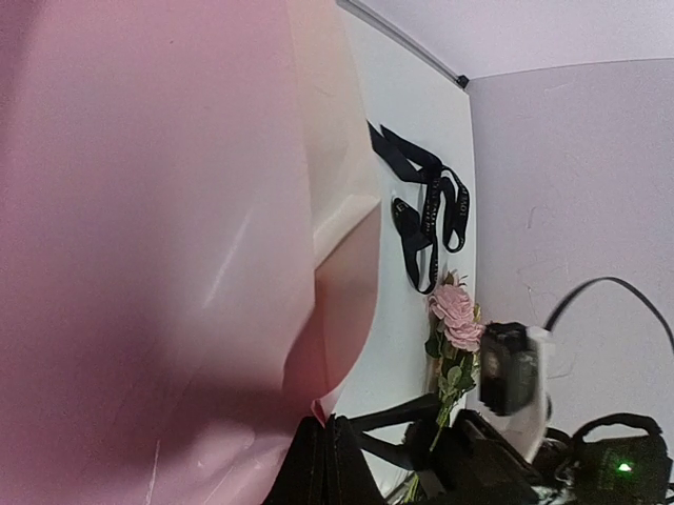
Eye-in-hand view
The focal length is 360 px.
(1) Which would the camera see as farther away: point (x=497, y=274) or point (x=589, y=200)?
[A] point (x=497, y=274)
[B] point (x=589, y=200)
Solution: A
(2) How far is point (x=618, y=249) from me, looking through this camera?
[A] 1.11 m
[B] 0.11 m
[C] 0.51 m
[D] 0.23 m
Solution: C
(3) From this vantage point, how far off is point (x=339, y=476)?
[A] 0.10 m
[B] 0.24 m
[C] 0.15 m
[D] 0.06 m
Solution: D
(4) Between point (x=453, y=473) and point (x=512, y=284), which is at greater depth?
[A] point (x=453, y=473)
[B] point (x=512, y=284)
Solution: B
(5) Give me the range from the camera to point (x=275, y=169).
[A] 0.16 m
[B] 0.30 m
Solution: B
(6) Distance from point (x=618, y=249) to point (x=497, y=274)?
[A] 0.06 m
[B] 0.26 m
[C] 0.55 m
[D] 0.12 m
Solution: B
